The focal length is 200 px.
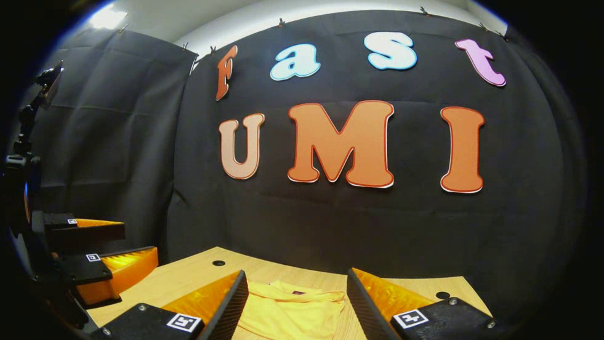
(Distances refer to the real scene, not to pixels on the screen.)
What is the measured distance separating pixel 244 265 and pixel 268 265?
3.82 inches

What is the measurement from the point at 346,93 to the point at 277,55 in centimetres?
37.7

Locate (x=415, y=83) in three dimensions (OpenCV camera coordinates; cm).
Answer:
(36.1, -32.1, 50.0)

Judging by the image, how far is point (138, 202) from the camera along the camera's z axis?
67.3 centimetres

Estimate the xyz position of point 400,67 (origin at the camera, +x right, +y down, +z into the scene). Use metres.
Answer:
(0.327, -0.392, 0.513)

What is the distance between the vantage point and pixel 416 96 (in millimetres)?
503

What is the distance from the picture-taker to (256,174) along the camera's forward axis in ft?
2.45

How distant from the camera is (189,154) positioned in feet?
2.71

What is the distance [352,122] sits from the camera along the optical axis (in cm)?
58.7

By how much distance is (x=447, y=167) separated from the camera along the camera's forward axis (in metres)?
0.48

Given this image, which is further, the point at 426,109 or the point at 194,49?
the point at 194,49

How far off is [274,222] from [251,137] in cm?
38.5

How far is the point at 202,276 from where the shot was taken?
0.51 m

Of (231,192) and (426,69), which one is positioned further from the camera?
(231,192)

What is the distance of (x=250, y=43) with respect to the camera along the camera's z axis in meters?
0.77

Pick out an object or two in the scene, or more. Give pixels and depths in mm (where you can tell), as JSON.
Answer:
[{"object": "clamp", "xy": [23, 141]}, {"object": "shirt", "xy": [293, 322], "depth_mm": 322}]

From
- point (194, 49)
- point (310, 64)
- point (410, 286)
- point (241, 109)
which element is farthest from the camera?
point (194, 49)

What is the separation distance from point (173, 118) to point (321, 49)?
79.4 centimetres
